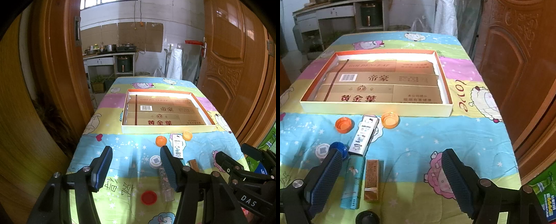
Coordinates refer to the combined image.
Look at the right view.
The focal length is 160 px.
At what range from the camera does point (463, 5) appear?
1417mm

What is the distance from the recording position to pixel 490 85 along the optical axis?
896 millimetres

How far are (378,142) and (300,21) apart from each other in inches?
82.70

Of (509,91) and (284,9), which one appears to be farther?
(284,9)

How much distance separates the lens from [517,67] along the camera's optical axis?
580 millimetres

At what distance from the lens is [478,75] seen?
0.423 metres

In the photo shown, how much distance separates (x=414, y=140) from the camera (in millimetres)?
254

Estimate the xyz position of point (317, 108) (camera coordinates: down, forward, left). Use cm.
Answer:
(-0.8, 26.1, 19.4)

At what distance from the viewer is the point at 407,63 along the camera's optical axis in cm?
42.5

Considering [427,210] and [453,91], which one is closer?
[427,210]

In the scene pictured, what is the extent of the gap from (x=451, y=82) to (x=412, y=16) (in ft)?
6.145

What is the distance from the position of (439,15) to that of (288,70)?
201.8 centimetres

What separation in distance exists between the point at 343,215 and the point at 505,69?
84.2cm

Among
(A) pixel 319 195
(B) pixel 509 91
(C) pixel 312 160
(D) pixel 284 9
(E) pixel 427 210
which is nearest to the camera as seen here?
(A) pixel 319 195

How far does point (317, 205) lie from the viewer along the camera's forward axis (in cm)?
5.9

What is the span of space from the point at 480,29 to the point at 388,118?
1118mm

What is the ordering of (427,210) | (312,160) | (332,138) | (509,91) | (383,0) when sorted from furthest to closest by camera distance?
(383,0), (509,91), (332,138), (312,160), (427,210)

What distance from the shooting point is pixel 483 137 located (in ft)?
0.888

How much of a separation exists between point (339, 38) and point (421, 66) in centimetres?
45.5

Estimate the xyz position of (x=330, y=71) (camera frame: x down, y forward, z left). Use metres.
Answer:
(-0.113, 0.372, 0.235)

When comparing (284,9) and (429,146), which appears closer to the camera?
(429,146)

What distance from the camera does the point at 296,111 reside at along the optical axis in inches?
10.64

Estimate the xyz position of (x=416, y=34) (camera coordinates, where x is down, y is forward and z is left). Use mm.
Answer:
(-337, 631, -1)
